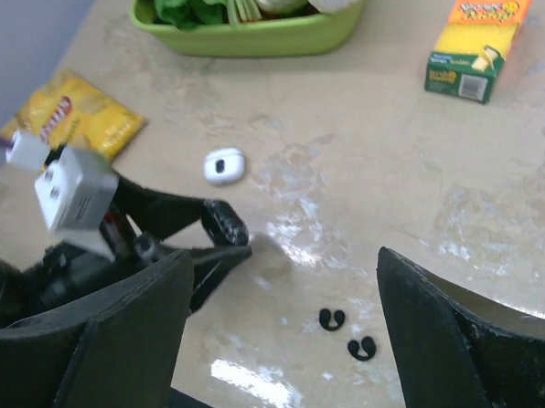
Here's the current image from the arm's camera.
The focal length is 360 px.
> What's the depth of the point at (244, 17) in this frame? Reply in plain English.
I'd estimate 0.435 m.
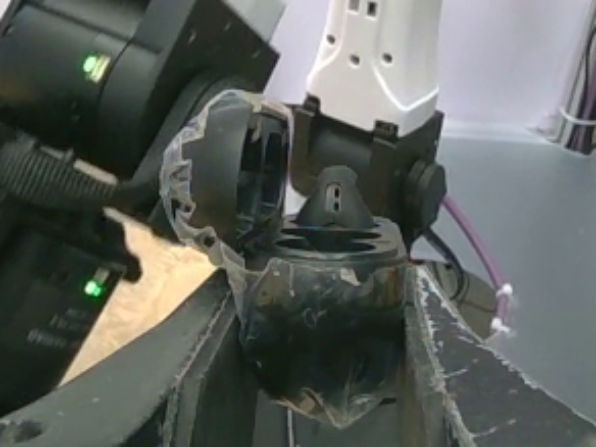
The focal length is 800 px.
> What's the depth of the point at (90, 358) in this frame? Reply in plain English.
I'd estimate 0.481 m.
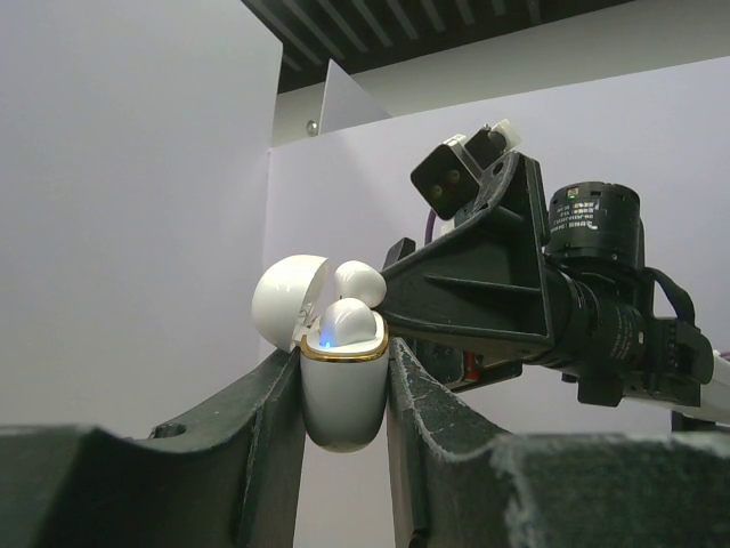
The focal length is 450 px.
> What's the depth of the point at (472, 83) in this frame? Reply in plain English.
I'd estimate 2.334 m.
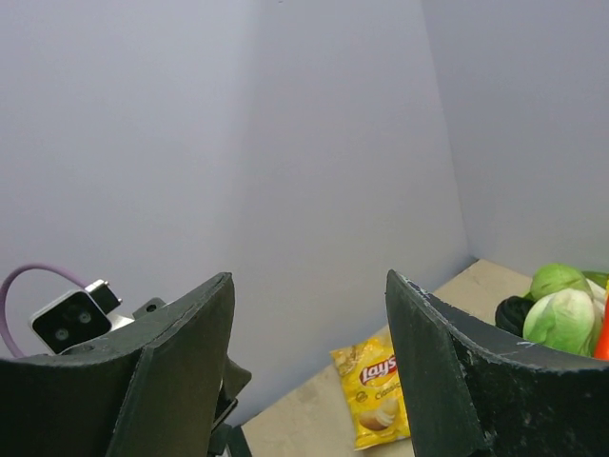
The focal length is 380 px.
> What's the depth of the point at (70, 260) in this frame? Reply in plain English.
I'd estimate 0.600 m.
